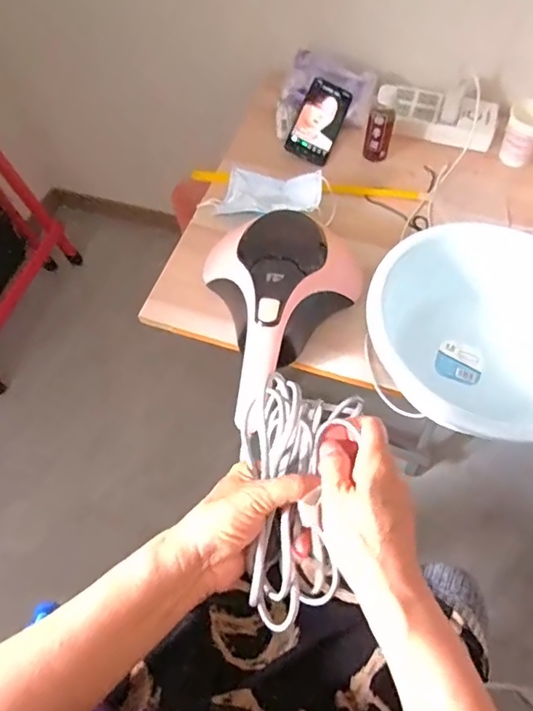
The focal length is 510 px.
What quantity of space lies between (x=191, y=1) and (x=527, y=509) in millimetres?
1372

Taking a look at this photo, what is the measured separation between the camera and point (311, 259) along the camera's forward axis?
626 millimetres

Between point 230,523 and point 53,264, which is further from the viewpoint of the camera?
point 53,264

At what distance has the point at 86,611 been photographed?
1.089 feet

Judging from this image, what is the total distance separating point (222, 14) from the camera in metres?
1.253

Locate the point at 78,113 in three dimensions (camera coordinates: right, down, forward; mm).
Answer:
(-494, -634, 1348)

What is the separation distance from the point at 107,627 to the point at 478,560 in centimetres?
101.1

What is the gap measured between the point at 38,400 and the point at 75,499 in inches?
10.54

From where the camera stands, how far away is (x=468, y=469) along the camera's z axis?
1.168 metres

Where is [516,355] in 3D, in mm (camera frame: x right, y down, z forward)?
(310, 0, 638)

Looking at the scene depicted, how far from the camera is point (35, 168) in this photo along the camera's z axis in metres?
1.399

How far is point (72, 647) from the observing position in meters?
0.316

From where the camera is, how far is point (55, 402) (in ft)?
4.158

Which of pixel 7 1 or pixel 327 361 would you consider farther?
pixel 7 1

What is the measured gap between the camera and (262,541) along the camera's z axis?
0.385 m

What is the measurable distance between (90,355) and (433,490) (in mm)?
902

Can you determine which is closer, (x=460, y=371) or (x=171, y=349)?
(x=460, y=371)

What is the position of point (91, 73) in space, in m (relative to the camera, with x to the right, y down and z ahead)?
(-0.434, -0.696, 1.273)

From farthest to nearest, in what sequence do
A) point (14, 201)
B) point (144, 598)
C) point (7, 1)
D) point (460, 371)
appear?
1. point (14, 201)
2. point (7, 1)
3. point (460, 371)
4. point (144, 598)

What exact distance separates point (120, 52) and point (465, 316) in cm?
106.6

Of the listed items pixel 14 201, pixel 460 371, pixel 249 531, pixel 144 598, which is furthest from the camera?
pixel 14 201

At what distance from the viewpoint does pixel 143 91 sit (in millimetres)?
1340

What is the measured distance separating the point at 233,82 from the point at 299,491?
129.0 cm
